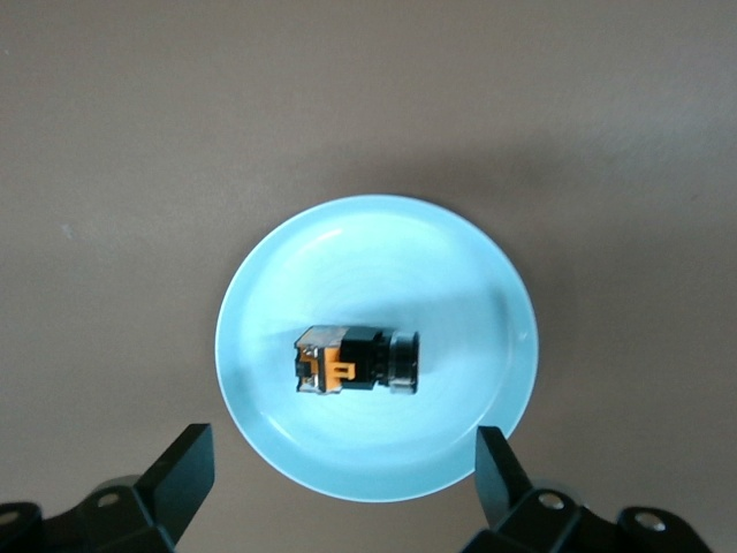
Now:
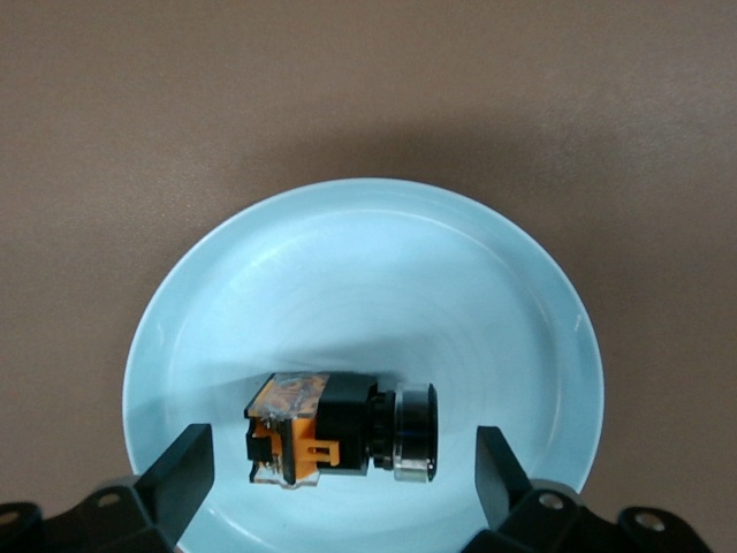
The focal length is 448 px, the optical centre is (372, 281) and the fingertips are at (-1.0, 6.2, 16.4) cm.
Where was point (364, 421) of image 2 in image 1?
[371, 352]
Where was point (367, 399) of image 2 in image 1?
[373, 339]
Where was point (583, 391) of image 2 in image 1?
[523, 343]
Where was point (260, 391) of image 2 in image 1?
[303, 334]
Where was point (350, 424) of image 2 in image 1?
[361, 353]
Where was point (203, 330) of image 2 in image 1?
[266, 296]
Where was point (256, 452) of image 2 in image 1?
[301, 371]
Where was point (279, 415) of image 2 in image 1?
[316, 346]
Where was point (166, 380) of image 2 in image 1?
[242, 331]
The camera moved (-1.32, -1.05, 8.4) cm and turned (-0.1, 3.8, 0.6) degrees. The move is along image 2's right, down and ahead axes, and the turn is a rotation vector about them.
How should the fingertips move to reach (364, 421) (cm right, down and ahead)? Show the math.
Same point in image 1: (371, 352)
Lens distortion: small
Without the rotation = (371, 352) rotated by (0.1, -3.8, -0.6) degrees = (342, 352)
Parallax in y = 352 - 421 = -69 px
Pixels from centre = 352 - 281 = 71 px
Depth = (focal length * move down - pixels from centre * move ahead) / parallax = (448 * (-1.05) - 71 * 8.4) / (-69) = (-470.4 - 596.4) / (-69) = -1066.8 / (-69) = 15.5 cm
Right of the camera = (x - centre x) * depth / focal length = (364 - 372) * 15.5 / 448 = -0.3 cm
Down from the camera = (y - centre y) * depth / focal length = (421 - 281) * 15.5 / 448 = 4.8 cm
From the fingertips = (right, down, depth) - fingertips = (-0.3, 4.8, 15.5) - (-1.0, 6.2, 16.4) = (0.7, -1.4, -0.9) cm
Would the fingertips close on that exact spot? maybe
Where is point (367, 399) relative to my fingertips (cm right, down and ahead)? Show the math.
Same point in image 1: (373, 339)
Lens distortion: small
Without the rotation = (373, 339) rotated by (0.1, -3.8, -0.6) degrees = (344, 338)
Parallax in y = 338 - 399 = -61 px
Pixels from centre = 338 - 281 = 57 px
Depth = (focal length * move down - pixels from centre * move ahead) / parallax = (448 * (-1.05) - 57 * 8.4) / (-61) = (-470.4 - 478.8) / (-61) = -949.2 / (-61) = 15.6 cm
Right of the camera = (x - centre x) * depth / focal length = (367 - 372) * 15.6 / 448 = -0.2 cm
Down from the camera = (y - centre y) * depth / focal length = (399 - 281) * 15.6 / 448 = 4.1 cm
From the fingertips = (right, down, depth) - fingertips = (-0.2, 4.1, 15.6) - (-1.0, 6.2, 16.4) = (0.8, -2.1, -0.8) cm
Would the fingertips close on that exact spot? no
